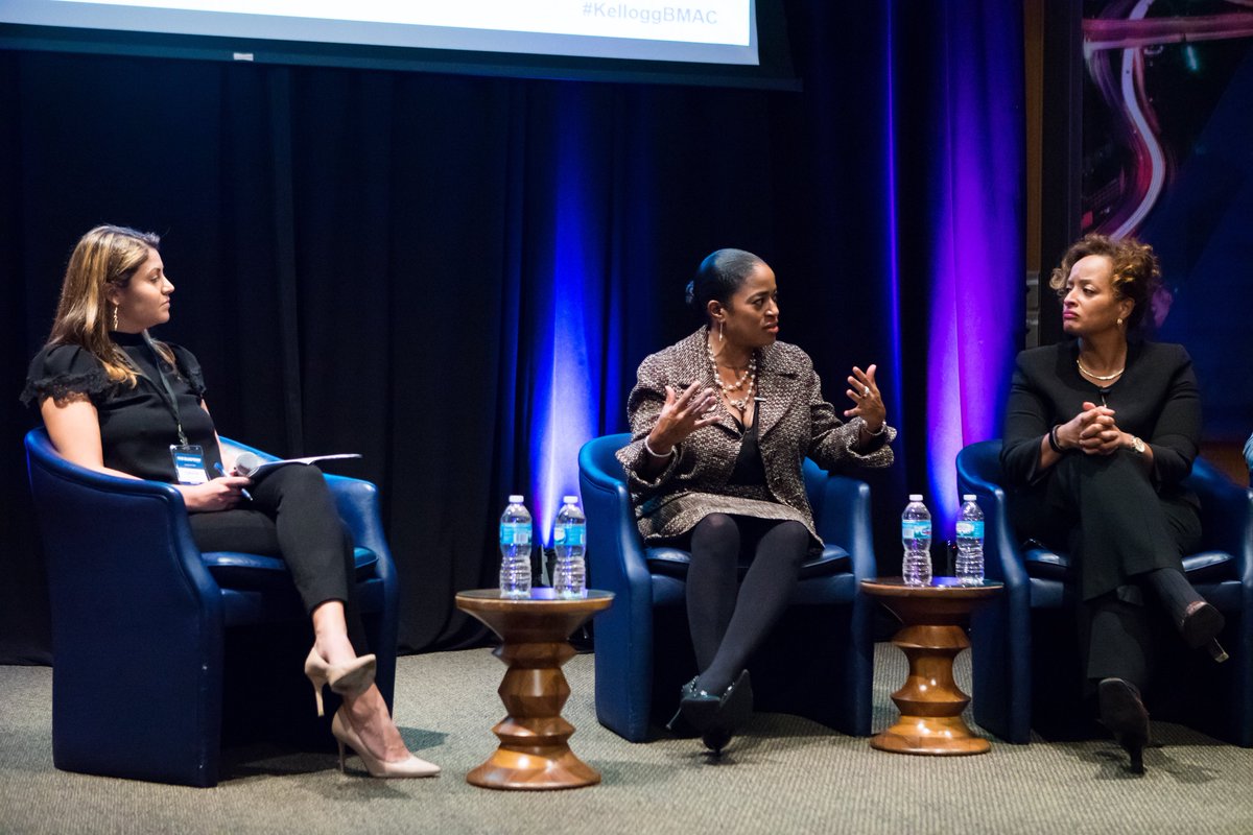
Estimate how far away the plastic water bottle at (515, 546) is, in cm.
573.0
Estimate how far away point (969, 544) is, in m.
6.68
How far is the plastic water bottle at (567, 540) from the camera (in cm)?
584.8
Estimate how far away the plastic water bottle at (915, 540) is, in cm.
648.4
